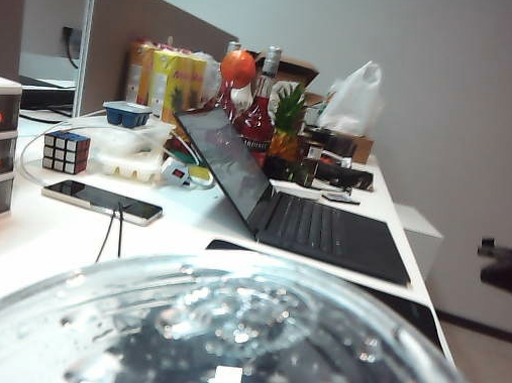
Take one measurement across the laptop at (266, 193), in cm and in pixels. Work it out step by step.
True size ≈ 34.0 cm
Edges: (192, 142), (394, 282)
Size in pixels = √((394 - 192)² + (282 - 142)²) = 246 px
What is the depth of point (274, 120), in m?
1.05
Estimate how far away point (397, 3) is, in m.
1.86
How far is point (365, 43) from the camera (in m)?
1.93
